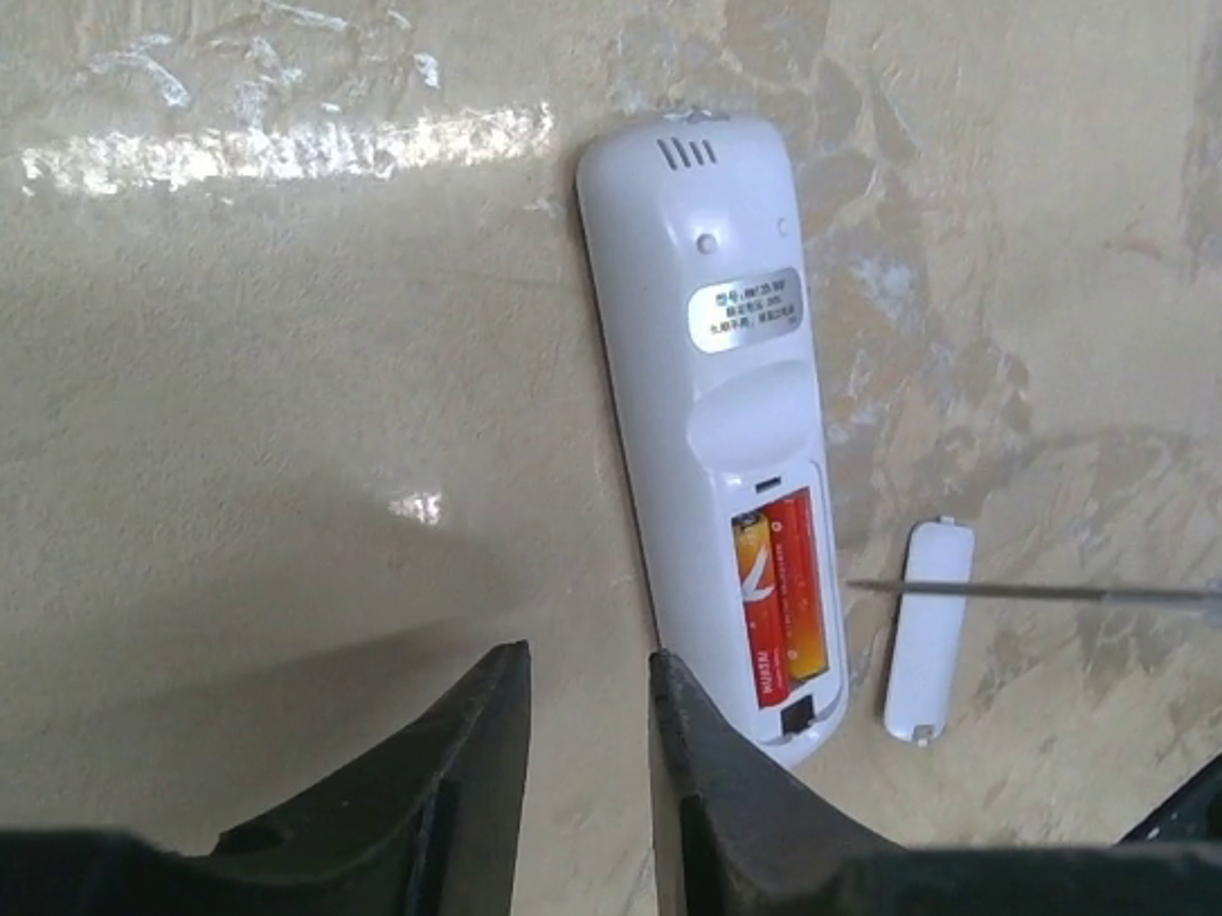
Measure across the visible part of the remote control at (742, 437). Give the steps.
Actual span ≈ 4.1 cm
Edges: (625, 459), (820, 424)
Span in pixels = √((820 − 625)² + (459 − 424)²) = 198 px
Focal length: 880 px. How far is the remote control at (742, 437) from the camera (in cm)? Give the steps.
Depth = focal length × actual span / span in pixels = 880 × 4.1 / 198 = 18.2 cm
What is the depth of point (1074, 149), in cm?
24.3
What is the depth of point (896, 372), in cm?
22.1
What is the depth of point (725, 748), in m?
0.100
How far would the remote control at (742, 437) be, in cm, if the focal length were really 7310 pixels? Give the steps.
Depth = focal length × actual span / span in pixels = 7310 × 4.1 / 198 = 151.4 cm
